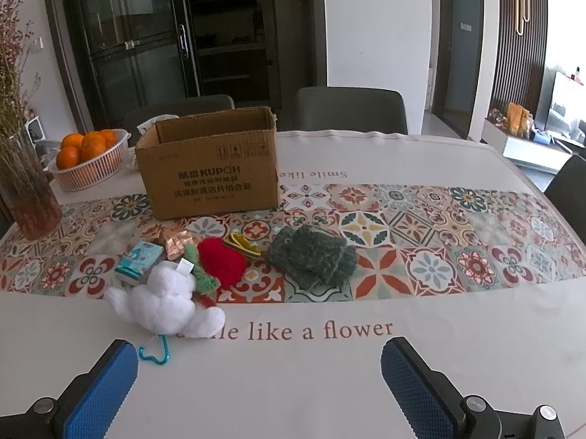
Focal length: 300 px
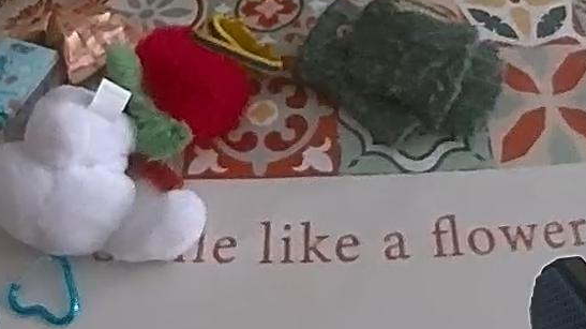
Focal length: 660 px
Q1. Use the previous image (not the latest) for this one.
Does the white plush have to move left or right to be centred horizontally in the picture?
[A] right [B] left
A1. A

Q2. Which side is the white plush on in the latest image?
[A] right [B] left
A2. B

